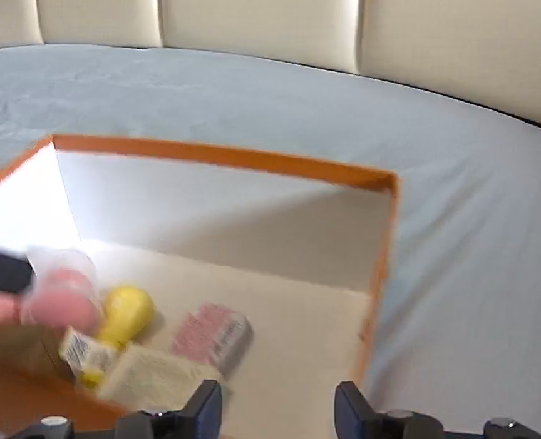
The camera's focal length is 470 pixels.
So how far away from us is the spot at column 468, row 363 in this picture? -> About 0.317 m.
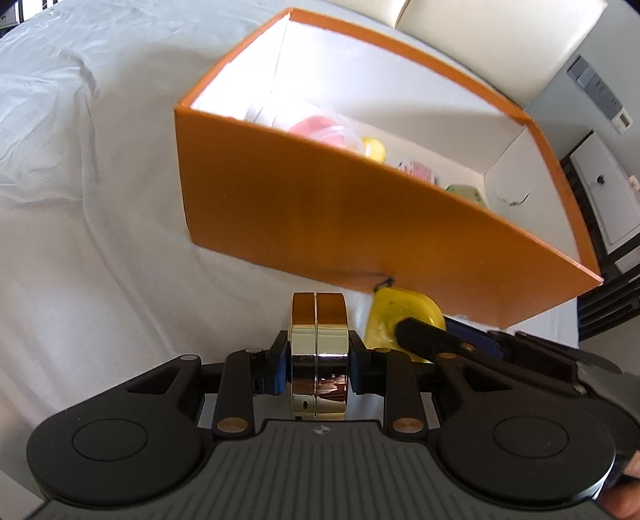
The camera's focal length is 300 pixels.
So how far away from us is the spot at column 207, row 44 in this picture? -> About 0.339 m.
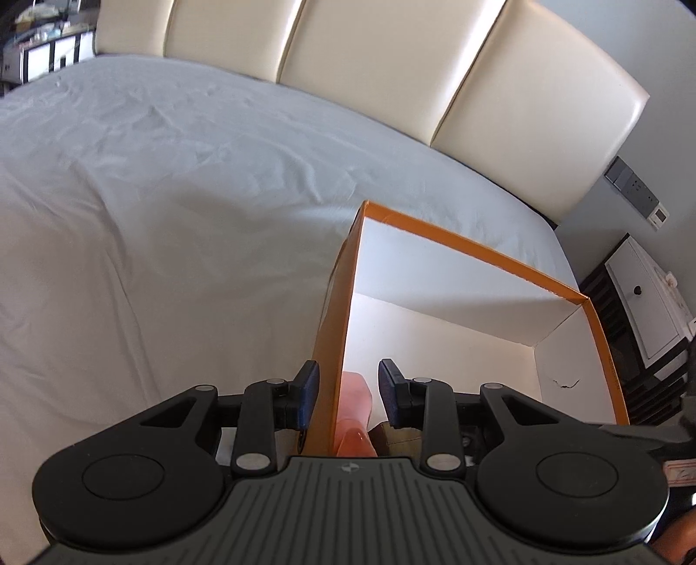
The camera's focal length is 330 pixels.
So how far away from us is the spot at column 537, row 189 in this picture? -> About 0.765 m.
